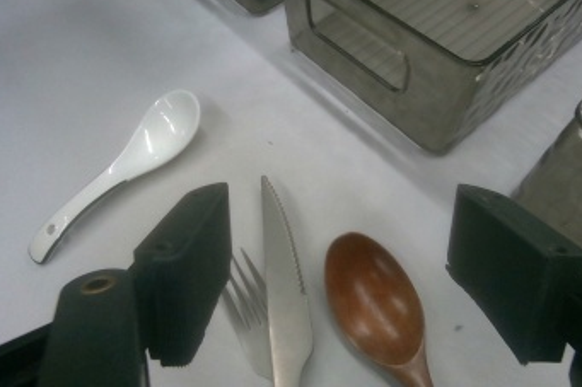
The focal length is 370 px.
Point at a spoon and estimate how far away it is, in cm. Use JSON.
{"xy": [374, 299], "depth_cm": 17.3}
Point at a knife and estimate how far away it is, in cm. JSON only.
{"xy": [287, 309], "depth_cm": 17.8}
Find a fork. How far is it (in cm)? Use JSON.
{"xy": [244, 304], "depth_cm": 19.4}
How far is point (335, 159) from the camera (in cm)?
23.4
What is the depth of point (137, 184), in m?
0.237
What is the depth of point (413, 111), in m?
0.214
